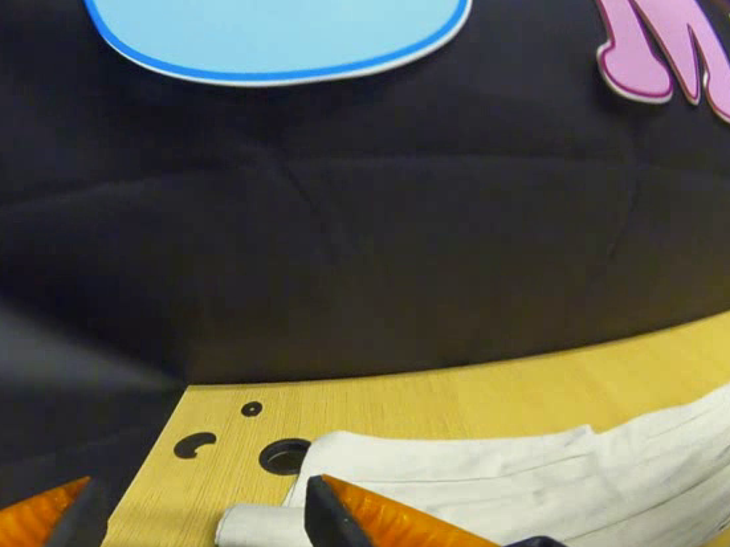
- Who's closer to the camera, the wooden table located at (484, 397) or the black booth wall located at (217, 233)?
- The black booth wall.
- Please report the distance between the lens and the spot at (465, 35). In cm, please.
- 26.2 centimeters.
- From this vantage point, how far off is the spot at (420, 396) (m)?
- 0.437 meters.
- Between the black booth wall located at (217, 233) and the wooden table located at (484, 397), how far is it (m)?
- 0.327 meters.
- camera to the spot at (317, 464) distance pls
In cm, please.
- 33.3 centimeters.
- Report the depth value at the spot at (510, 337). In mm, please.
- 448 millimeters.
